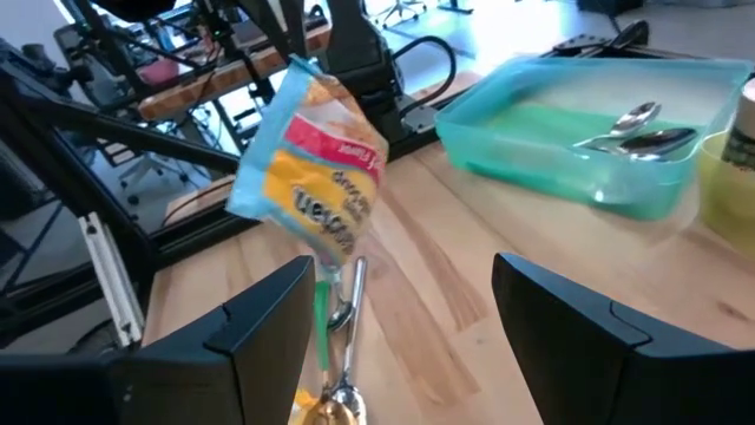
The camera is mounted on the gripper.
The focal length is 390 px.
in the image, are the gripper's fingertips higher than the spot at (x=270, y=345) Yes
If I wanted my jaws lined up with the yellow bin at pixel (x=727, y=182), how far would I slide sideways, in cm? 24.2 cm to the right
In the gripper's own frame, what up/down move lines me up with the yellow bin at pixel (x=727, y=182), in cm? 2.2 cm down
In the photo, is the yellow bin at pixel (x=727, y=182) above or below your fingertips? Above
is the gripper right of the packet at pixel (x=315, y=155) Yes
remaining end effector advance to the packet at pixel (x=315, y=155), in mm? 111 mm
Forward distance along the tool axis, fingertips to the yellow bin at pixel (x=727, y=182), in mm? 168 mm
